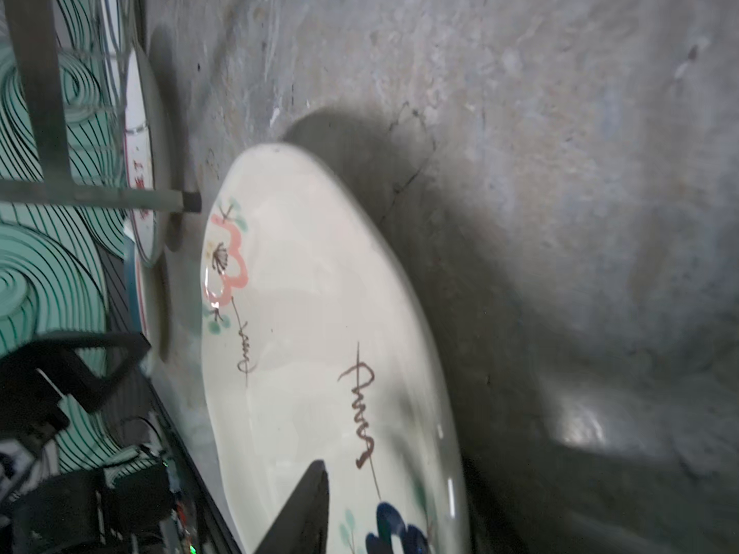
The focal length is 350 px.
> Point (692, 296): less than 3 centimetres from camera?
no
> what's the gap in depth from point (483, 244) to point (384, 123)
Seen from the camera, point (384, 123) lies further off than point (483, 244) by about 2.4 centimetres.
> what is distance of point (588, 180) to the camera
The camera sees point (588, 180) at a depth of 6.4 centimetres.
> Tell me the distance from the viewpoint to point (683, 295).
The estimated depth of point (683, 295) from the camera is 5.4 centimetres.
